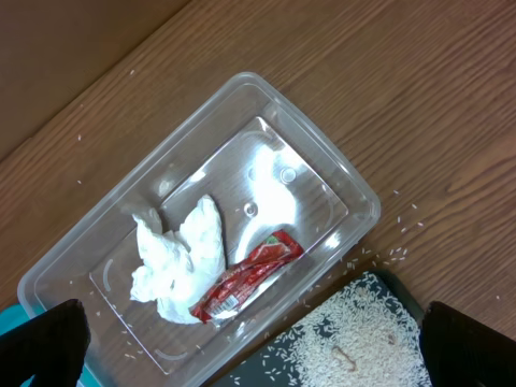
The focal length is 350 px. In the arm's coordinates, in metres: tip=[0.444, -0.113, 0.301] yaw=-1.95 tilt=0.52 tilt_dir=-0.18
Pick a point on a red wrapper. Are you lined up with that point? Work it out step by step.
Red wrapper: pixel (278, 251)
Going straight down, the gripper lands at: (283, 244)
Error right in the image ~ -0.005 m
Error up in the image ~ -0.007 m
Image right, in the arm's axes = (cos(yaw), sin(yaw)) = (cos(-1.95), sin(-1.95)) = (-0.370, -0.929)
Image up, in the arm's axes = (-sin(yaw), cos(yaw)) = (0.929, -0.370)
Move = error right * image right + error up * image up = -0.005 * (-0.370, -0.929) + (-0.007) * (0.929, -0.370) = (-0.005, 0.007) m
New position = tip + move = (0.444, -0.113) + (-0.005, 0.007) = (0.439, -0.106) m
Length of the move = sqrt((-0.005)**2 + 0.007**2) = 0.009 m
Lined up (within 0.02 m)? 0.009 < 0.02, so yes
